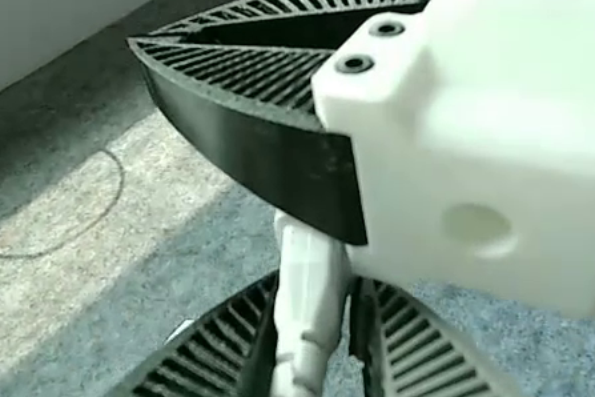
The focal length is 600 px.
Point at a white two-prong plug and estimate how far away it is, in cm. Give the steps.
Position in the image: (308, 317)
Edge pixels: (277, 329), (339, 331)
Size in pixels = sqrt((339 - 277)**2 + (331 - 329)**2) = 62 px
Physical size ~ 1.2 cm
Depth = focal length * physical size / size in pixels = 600 * 1.2 / 62 = 11.6 cm
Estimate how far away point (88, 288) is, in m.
0.403
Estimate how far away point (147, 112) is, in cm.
58.2
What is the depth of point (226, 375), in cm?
9.4
